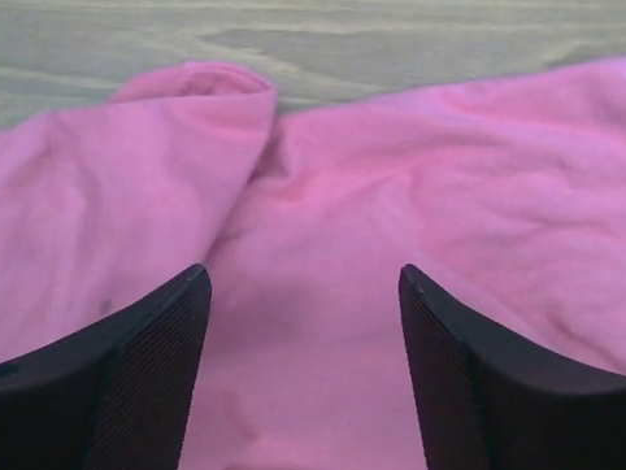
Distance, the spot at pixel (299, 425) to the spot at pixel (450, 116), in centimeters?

17.6 centimeters or so.

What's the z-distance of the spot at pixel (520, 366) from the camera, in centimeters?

Maybe 7.7 centimeters.

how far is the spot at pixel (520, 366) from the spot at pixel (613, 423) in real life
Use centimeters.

Close to 3.1 centimeters.

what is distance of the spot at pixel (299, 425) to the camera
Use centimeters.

I'd say 25.1 centimeters.

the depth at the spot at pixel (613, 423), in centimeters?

About 4.6 centimeters from the camera.

